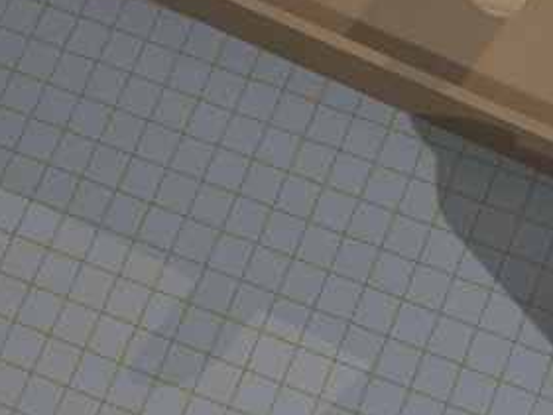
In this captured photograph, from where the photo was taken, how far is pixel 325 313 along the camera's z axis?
2.350 feet

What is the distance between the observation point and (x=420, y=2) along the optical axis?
29.26 inches

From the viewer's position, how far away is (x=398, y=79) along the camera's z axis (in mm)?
670

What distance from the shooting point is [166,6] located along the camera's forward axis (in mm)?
780
